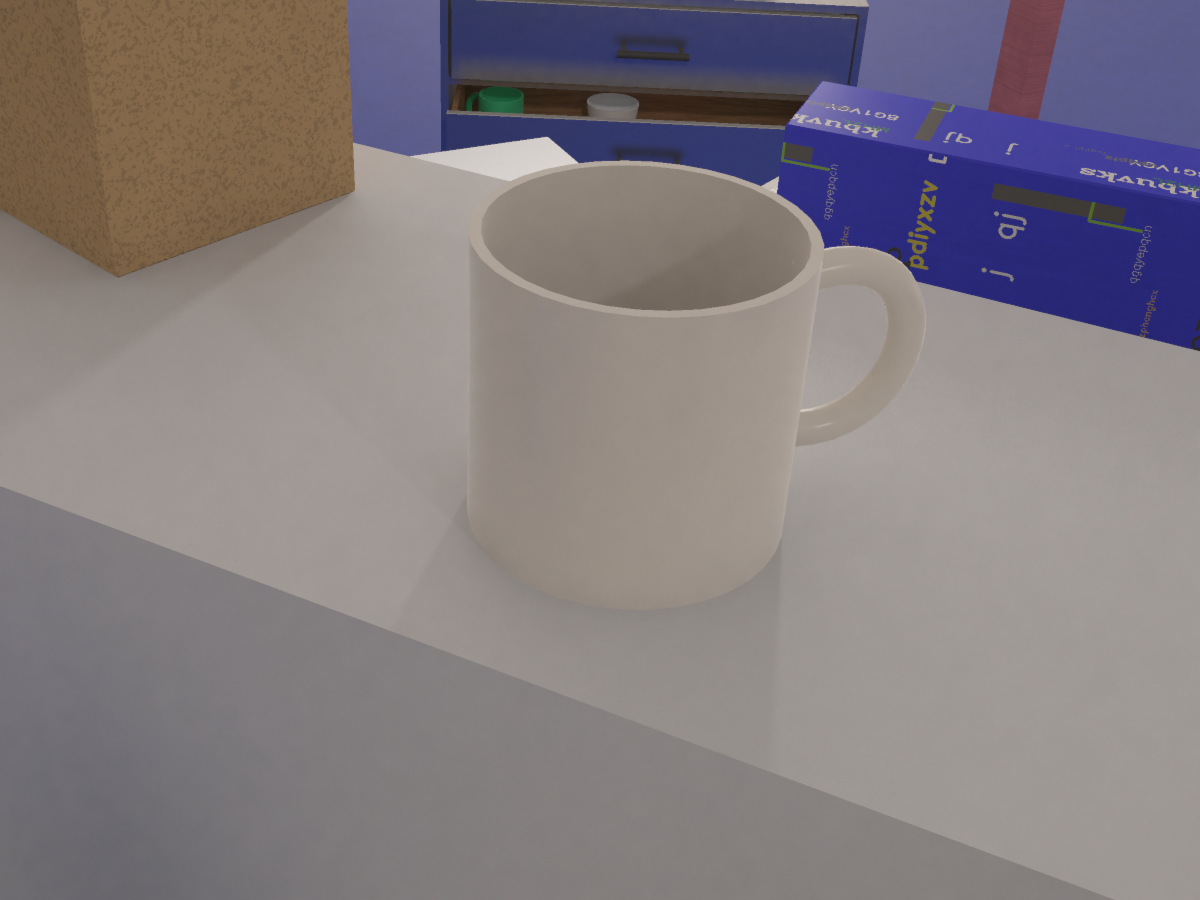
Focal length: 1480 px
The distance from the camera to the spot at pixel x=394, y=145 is 327.7 centimetres.
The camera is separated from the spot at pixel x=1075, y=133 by 57.8 centimetres.
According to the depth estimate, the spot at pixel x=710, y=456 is 33.8 centimetres from the camera.
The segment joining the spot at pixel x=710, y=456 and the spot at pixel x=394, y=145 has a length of 305.4 centimetres.
